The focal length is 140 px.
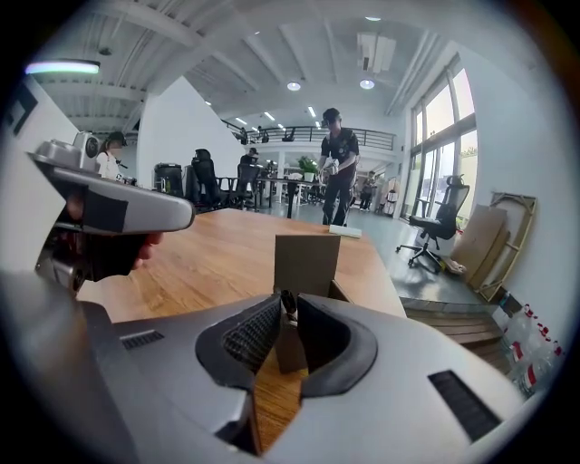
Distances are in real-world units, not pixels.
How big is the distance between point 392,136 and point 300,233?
6.238 meters

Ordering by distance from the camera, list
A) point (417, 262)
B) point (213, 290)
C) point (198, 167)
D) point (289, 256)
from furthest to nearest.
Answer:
point (198, 167) → point (417, 262) → point (213, 290) → point (289, 256)

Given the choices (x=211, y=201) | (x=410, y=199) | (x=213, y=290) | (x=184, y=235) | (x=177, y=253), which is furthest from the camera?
(x=410, y=199)

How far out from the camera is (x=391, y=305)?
23.4cm

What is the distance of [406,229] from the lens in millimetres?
2661

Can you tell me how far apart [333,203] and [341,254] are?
145.4cm

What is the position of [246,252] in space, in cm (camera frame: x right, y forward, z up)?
(-14.3, 41.9, -7.3)

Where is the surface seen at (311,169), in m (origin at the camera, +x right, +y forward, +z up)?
(0.205, 1.307, 0.613)

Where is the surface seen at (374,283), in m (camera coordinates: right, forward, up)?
(0.218, 0.311, -0.140)

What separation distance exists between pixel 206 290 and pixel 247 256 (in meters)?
0.163

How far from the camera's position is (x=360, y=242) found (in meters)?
0.581

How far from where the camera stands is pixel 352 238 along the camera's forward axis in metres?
0.619

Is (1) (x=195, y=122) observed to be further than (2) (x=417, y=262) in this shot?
Yes

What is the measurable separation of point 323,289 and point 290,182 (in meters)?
1.436

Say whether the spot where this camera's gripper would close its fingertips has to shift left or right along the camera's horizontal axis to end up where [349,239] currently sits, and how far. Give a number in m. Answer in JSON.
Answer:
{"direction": "right", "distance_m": 0.275}

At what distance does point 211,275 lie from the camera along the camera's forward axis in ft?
0.969

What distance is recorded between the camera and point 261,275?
0.322 m

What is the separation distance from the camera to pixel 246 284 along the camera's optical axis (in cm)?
28.5

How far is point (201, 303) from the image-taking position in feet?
0.700

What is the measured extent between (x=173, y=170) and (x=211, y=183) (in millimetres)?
1506

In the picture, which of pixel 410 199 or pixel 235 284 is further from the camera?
pixel 410 199

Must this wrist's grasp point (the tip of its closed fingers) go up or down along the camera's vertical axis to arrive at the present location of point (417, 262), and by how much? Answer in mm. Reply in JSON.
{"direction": "down", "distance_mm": 355}

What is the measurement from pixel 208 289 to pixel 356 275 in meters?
0.366

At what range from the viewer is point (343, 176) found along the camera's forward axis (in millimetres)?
1610

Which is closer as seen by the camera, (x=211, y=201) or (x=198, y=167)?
(x=198, y=167)

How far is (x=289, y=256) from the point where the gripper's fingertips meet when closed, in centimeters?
5.7

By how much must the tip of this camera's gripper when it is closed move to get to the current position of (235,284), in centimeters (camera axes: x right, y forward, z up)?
(-11.7, 17.4, -6.9)
